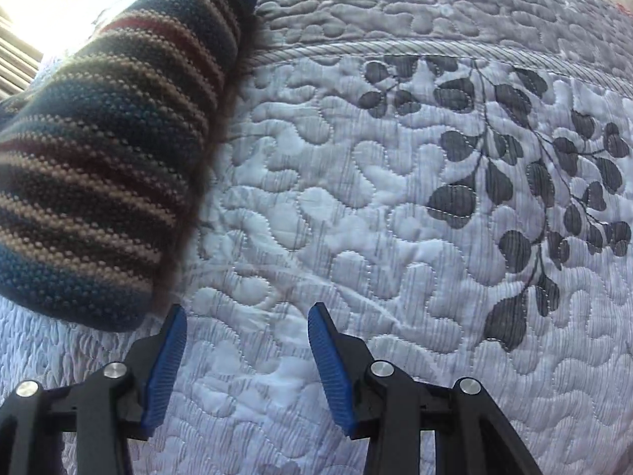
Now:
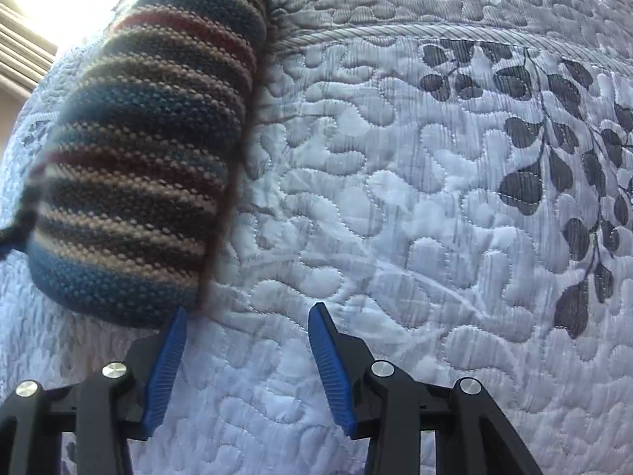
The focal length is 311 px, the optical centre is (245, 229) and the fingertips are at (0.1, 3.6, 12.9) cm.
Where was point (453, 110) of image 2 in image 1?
[388, 126]
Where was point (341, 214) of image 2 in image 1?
[271, 228]
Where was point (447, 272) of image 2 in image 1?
[368, 284]
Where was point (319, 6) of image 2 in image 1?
[274, 25]
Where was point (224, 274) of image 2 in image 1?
[170, 281]
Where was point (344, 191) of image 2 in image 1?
[275, 207]
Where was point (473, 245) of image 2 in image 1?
[395, 257]
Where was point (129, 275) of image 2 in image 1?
[91, 277]
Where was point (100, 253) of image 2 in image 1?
[62, 255]
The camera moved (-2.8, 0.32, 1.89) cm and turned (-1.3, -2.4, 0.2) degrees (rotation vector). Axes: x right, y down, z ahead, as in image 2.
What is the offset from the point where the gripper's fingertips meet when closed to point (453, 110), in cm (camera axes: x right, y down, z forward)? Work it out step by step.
Match in image 1: (388, 126)
Lens distortion: too large to triangulate
Depth by eye ~ 13.8 cm
Right of the camera ~ 11.8 cm
Down from the camera ~ -6.8 cm
From the fingertips = (right, down, depth) - fingertips = (11.8, -6.8, 13.8) - (0.1, 3.6, 12.9) = (11.7, -10.4, 0.9) cm
Between the fingers? no
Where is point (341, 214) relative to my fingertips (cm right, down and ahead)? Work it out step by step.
Match in image 1: (271, 228)
Lens distortion: small
Without the rotation = (271, 228) rotated by (1.3, 2.4, -0.2) degrees = (284, 221)
Parallax in x = 284 - 341 = -57 px
Pixels from centre = 284 - 245 = 39 px
Depth = (focal length * move right - pixels from centre * move ahead) / parallax = (311 * (-2.8) - 39 * 1.89) / (-57) = (-870.8 - 73.71) / (-57) = -944.51 / (-57) = 16.6 cm
Right of the camera ~ 5.3 cm
Down from the camera ~ -0.9 cm
From the fingertips = (right, down, depth) - fingertips = (5.3, -0.9, 16.6) - (0.1, 3.6, 12.9) = (5.2, -4.5, 3.7) cm
Between the fingers? no
